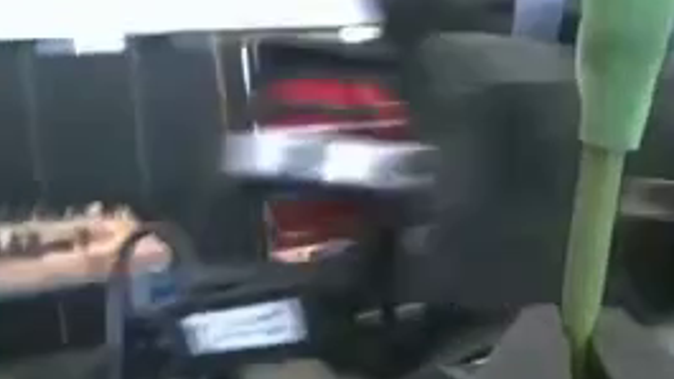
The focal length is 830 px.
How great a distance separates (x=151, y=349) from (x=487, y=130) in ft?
1.05

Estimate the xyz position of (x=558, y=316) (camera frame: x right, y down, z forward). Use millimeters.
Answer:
(27, 16, 98)

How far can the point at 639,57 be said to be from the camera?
92mm

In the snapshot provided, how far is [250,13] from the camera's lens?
16.821 ft

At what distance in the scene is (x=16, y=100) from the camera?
13.995ft

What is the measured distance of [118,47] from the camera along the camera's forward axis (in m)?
4.42

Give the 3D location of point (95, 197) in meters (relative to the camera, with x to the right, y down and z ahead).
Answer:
(-1.140, 0.038, 4.326)

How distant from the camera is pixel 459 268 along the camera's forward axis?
0.565 feet

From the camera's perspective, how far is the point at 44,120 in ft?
14.04

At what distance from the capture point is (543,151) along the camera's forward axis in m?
0.16

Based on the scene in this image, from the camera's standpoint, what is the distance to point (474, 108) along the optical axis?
169mm

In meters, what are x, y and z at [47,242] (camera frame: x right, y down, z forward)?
(-0.891, 0.170, 2.834)

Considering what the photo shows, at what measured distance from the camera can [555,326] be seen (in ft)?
0.31

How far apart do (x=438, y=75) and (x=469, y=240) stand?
36 mm

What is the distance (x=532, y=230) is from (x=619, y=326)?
70 mm
